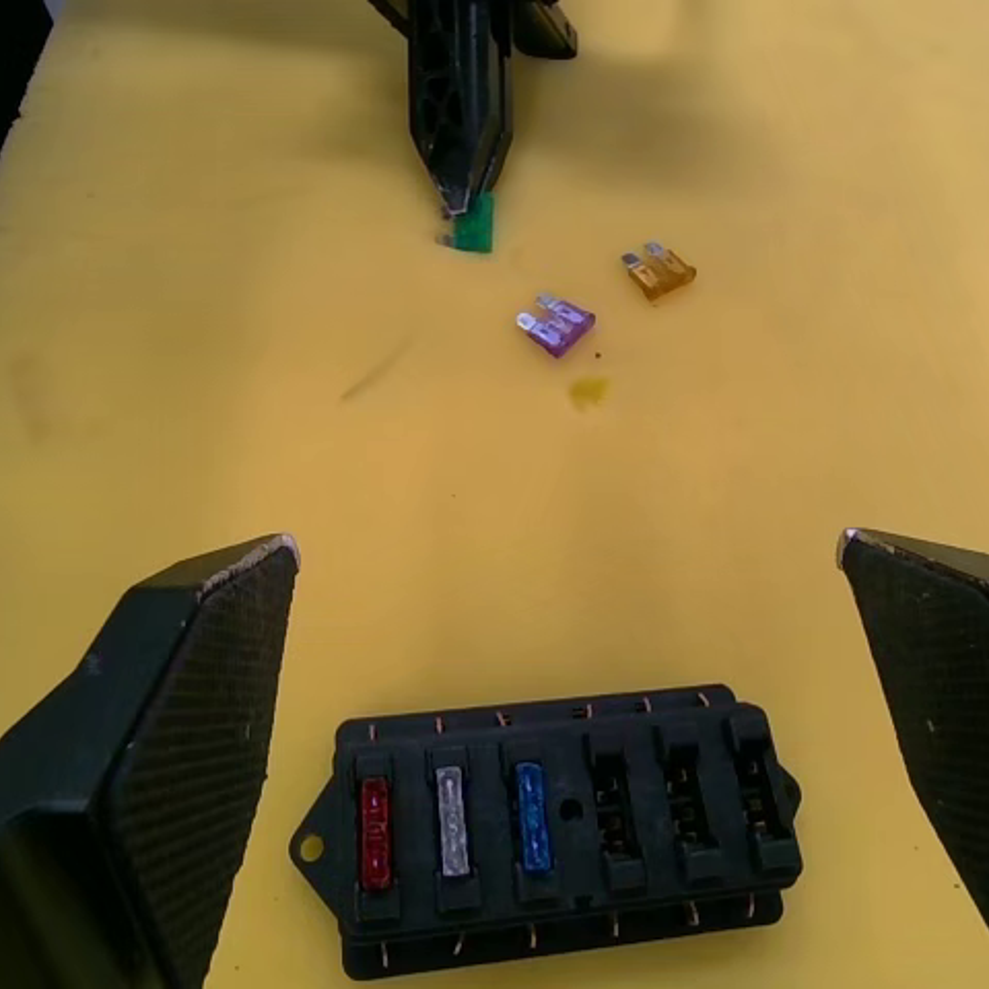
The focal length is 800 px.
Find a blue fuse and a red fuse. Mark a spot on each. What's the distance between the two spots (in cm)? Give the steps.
Blue fuse: at (530, 816), depth ~ 15.0 cm
Red fuse: at (376, 835), depth ~ 14.7 cm
Offset in the image plane ~ 2.9 cm
Depth offset = 15.0 - 14.7 = 0.3 cm
Straight-line distance = sqrt(offset in the image plane**2 + depth offset**2) = sqrt(2.9**2 + 0.3**2) = 2.9 cm
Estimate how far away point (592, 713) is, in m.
0.181
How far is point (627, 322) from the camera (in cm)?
24.2
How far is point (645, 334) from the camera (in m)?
0.241
